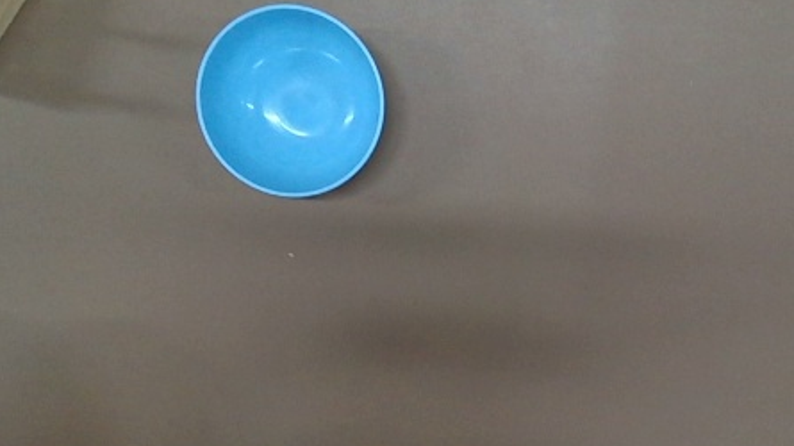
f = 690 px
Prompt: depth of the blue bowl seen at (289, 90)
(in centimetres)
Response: The camera is 53.1cm from the blue bowl seen at (289, 90).

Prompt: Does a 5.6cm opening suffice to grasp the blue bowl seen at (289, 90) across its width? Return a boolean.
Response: False

